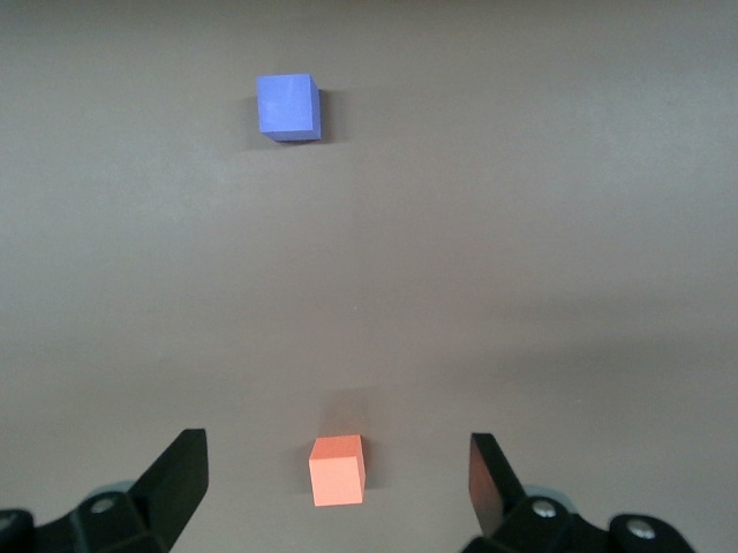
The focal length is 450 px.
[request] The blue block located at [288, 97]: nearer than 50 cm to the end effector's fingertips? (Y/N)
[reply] Y
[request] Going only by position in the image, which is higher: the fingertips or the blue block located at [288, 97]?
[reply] the blue block located at [288, 97]
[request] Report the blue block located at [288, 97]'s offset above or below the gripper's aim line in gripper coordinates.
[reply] 22.0 cm up
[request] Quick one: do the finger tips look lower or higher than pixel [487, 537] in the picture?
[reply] higher
